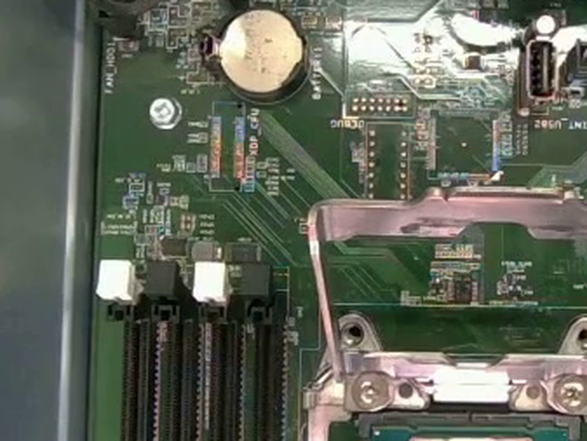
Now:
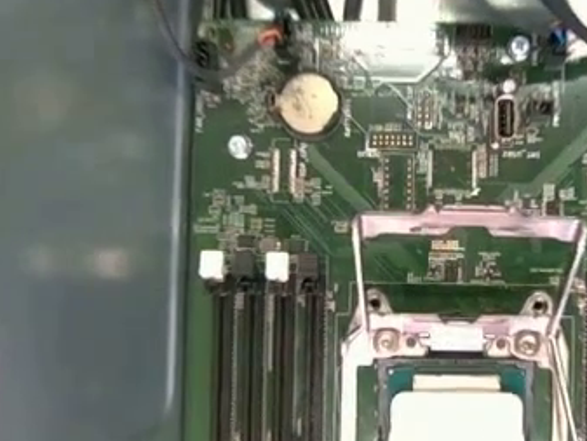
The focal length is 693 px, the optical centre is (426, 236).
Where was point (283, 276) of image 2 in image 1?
[219, 296]
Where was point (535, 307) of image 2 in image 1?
[581, 339]
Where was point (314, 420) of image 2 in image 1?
out of view
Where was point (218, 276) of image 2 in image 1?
[126, 296]
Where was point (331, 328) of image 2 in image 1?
[293, 369]
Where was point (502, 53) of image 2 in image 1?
out of view
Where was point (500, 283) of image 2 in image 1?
[532, 305]
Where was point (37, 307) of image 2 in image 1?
out of view
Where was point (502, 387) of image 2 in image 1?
out of view
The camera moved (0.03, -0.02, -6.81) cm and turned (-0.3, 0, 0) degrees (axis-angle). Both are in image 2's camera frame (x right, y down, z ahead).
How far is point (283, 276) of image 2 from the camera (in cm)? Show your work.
Match in image 1: (219, 296)
Lens distortion: small
Corrected for the turn = (219, 296) rotated by (0.3, 0, 0) degrees = (219, 292)
Shift in x = 219 − 283 = -64 px
Pixels from centre = 219 − 426 = -207 px
Depth = (focal length × move right − pixels from centre × move ahead) / shift = (693 × 0.03 − (-207) × (-6.81)) / (-64) = (20.79 − 1409.67) / (-64) = -1388.88 / (-64) = 21.7 cm
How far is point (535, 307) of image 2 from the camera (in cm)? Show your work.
Match in image 1: (581, 339)
Lens distortion: small
Corrected for the turn = (581, 339) rotated by (0.3, 0, 0) degrees = (581, 335)
Shift in x = 581 − 535 = 46 px
Pixels from centre = 581 − 426 = 155 px
Depth = (focal length × move right − pixels from centre × move ahead) / shift = (693 × 0.03 − 155 × (-6.81)) / 46 = (20.79 − (-1055.55)) / 46 = 1076.34 / 46 = 23.4 cm
